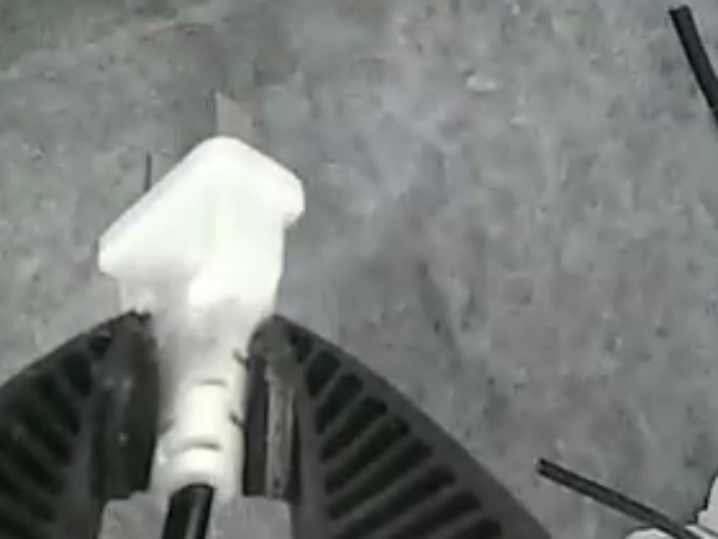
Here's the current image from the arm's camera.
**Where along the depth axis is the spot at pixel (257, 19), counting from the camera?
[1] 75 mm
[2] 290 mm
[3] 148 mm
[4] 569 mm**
[2]

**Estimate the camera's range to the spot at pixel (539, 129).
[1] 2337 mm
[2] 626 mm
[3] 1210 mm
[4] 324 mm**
[4]

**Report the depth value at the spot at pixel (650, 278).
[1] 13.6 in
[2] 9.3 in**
[1]

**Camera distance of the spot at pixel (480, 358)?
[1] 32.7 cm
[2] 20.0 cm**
[1]

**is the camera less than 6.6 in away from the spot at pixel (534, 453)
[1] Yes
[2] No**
[2]

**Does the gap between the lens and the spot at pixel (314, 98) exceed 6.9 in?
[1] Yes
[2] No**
[1]

